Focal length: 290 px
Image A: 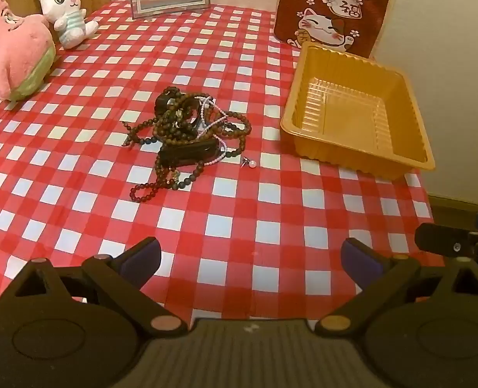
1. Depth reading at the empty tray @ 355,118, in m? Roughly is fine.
0.44
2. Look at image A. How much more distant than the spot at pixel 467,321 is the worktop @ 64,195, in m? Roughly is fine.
0.26
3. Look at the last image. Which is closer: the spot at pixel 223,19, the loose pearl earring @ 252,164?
loose pearl earring @ 252,164
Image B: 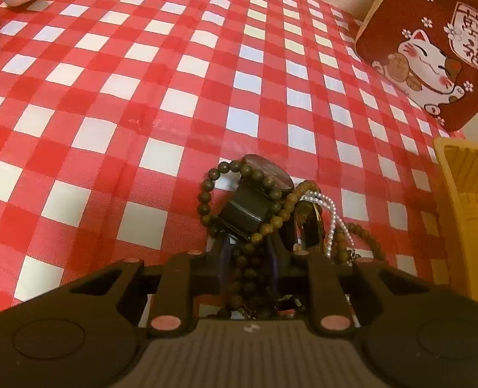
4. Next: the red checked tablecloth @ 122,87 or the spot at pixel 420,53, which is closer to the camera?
red checked tablecloth @ 122,87
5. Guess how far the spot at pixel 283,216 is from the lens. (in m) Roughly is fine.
0.17
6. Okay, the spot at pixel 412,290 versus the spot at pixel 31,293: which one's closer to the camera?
spot at pixel 412,290
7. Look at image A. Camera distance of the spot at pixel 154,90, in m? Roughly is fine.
0.44
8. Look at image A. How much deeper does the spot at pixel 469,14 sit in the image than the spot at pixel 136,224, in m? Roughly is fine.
0.24
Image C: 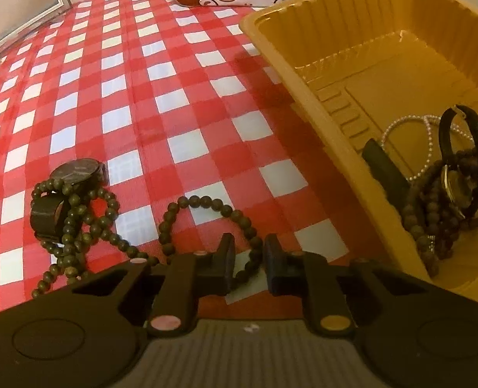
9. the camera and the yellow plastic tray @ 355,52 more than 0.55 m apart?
no
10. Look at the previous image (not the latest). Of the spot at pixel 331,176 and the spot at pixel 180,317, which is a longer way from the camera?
spot at pixel 331,176
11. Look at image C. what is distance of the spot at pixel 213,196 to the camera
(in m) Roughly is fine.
0.19
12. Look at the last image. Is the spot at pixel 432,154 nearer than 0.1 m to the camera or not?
no
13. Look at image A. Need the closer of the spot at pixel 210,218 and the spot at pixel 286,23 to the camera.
spot at pixel 210,218
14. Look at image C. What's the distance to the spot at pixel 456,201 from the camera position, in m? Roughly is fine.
0.15
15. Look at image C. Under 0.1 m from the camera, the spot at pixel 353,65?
no
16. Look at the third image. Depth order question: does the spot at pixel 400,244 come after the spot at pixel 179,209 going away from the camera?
no
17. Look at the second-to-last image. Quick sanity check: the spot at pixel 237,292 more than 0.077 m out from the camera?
yes
